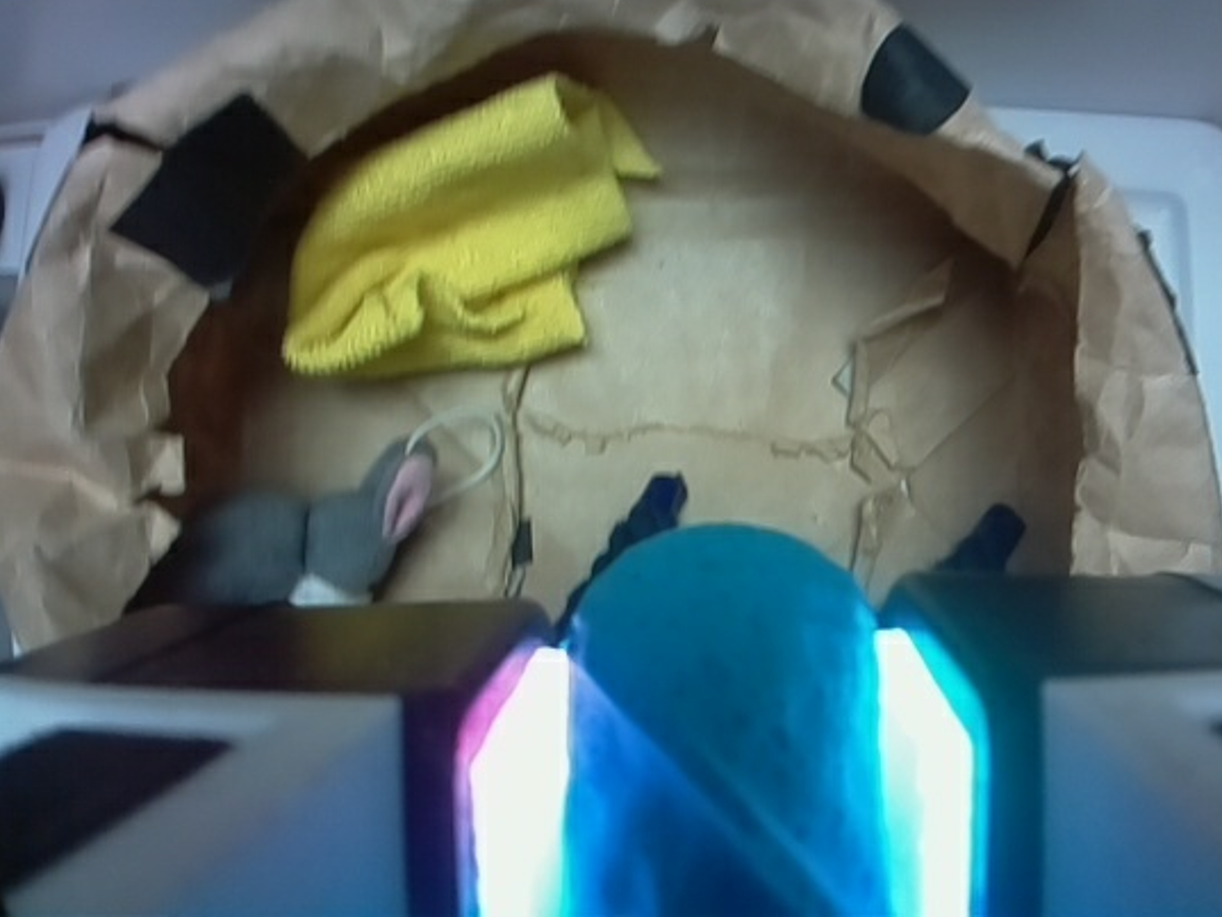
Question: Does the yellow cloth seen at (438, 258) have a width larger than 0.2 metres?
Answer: No

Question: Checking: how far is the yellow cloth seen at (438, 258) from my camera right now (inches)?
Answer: The camera is 8.4 inches from the yellow cloth seen at (438, 258).

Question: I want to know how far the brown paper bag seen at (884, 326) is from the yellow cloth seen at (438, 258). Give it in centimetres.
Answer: Looks like 13.6 centimetres.

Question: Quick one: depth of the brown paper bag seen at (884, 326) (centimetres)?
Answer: About 23.6 centimetres from the camera.

